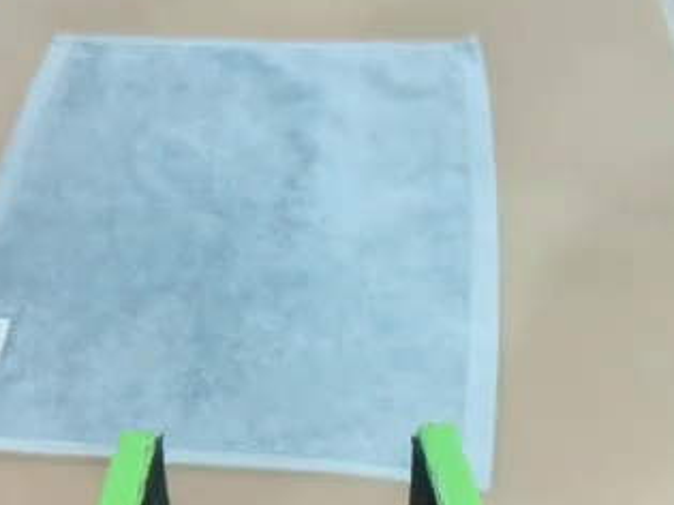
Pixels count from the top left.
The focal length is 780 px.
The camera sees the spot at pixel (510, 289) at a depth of 0.471 meters.
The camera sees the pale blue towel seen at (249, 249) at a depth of 0.486 meters.
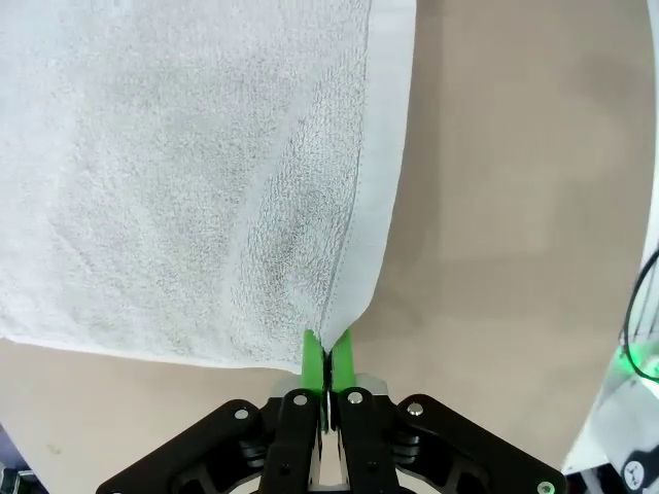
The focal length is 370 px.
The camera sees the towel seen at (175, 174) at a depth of 0.174 meters.
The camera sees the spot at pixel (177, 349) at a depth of 0.211 meters.
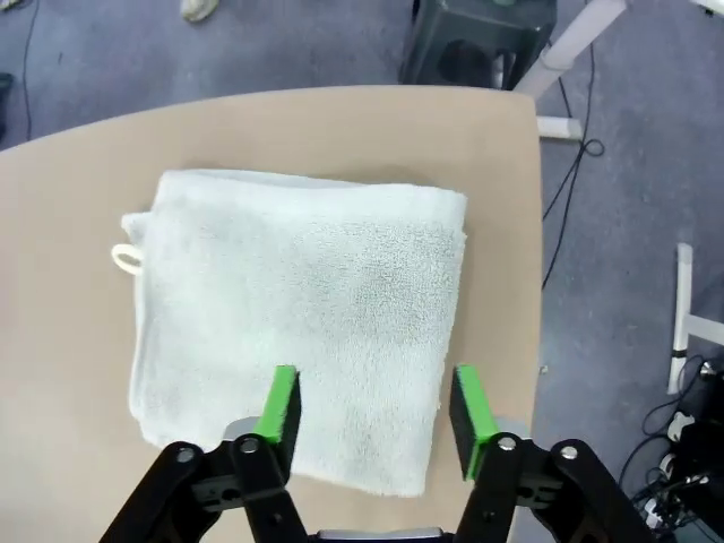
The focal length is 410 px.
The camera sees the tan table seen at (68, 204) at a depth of 0.236 meters.
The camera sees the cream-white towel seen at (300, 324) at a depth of 0.202 meters.
